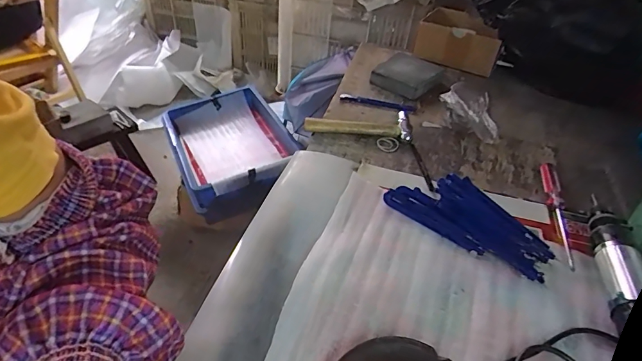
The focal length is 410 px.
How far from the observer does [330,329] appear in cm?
34.8

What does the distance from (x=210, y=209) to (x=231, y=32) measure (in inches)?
46.42

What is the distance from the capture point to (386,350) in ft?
1.084

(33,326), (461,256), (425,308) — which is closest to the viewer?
(33,326)

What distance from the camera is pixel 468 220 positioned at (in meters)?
0.444

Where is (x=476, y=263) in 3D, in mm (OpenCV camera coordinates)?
(161, 85, 421)

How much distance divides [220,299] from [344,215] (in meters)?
0.158

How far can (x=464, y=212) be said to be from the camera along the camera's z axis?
1.492 ft

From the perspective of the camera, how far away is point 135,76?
66.40 inches

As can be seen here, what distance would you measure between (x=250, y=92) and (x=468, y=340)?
106.8cm

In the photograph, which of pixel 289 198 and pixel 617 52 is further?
pixel 617 52

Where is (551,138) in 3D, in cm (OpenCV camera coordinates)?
(35.1, -6.4, 62.0)

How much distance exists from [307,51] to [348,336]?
1062 mm

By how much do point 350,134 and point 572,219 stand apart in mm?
294

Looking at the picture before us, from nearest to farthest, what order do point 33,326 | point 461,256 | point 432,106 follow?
1. point 33,326
2. point 461,256
3. point 432,106

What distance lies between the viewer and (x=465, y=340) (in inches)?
14.04

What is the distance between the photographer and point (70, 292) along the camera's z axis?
23.3 cm

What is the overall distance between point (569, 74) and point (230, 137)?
0.862 meters

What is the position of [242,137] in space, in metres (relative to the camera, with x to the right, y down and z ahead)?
(-0.232, -0.128, 1.202)

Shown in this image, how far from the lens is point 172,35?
5.776ft

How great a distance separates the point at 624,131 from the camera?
610 millimetres

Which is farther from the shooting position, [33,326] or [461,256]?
[461,256]

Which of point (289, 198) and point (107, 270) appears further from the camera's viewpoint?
point (289, 198)
